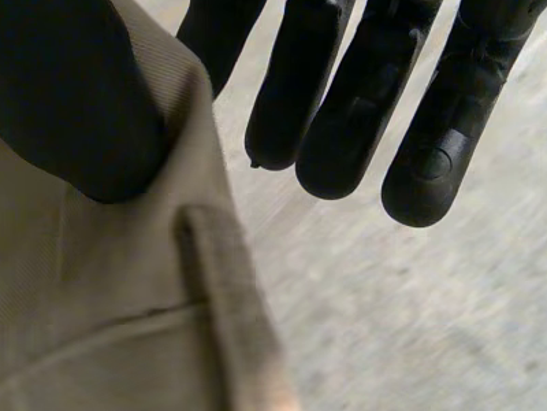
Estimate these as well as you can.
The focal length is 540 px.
How much further from the camera does pixel <281, 10> appear to be than pixel <498, 267>? Roughly is fine. Spell it out.
One hundred thirty-eight millimetres
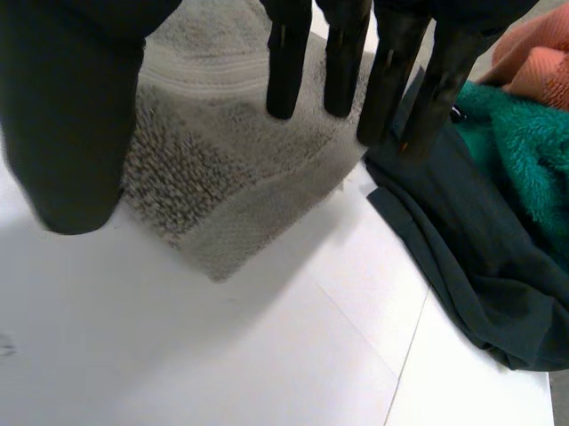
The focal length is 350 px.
How much further from the camera does pixel <556, 209> appear to be than pixel <290, 314>? Roughly is fine. Spell it out.
Forty-nine millimetres
